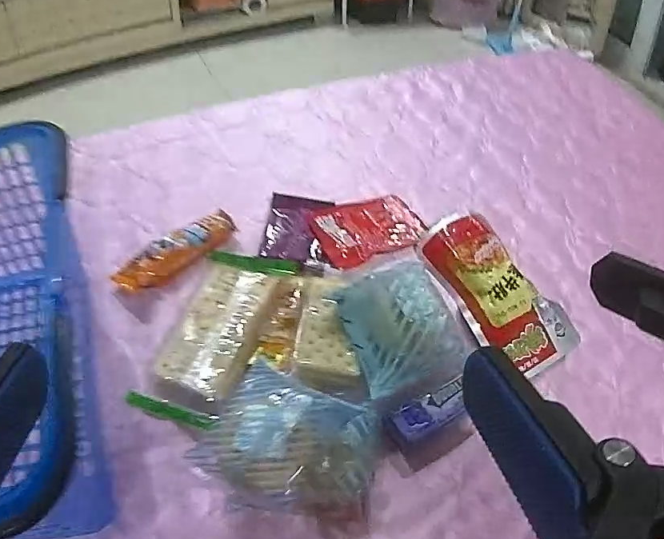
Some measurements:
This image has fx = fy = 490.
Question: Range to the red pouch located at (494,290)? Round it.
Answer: Depth: 34 centimeters.

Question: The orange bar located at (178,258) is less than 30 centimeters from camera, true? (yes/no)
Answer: no

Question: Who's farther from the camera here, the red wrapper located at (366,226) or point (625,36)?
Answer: Point (625,36), it's more distant.

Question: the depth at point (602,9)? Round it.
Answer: Somewhere near 152 centimeters.

